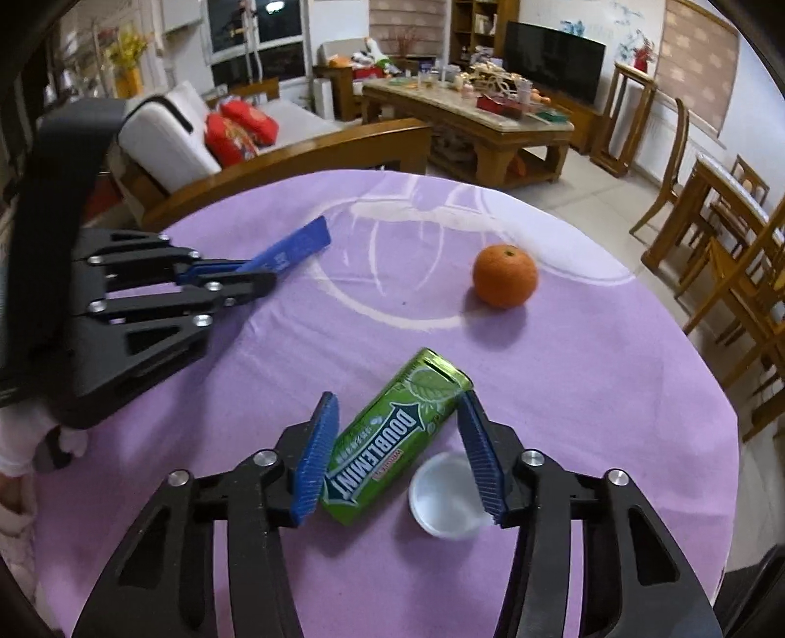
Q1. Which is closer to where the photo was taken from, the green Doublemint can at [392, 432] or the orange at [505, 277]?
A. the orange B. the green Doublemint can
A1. B.

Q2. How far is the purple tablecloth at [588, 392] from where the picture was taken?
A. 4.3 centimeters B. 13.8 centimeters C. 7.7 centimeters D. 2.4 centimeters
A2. B.

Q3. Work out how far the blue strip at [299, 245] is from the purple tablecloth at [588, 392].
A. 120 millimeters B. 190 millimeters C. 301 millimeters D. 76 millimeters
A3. B.

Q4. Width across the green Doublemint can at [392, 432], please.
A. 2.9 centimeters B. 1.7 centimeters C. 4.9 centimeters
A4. A.

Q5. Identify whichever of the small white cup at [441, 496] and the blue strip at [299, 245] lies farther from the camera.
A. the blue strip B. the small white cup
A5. A.

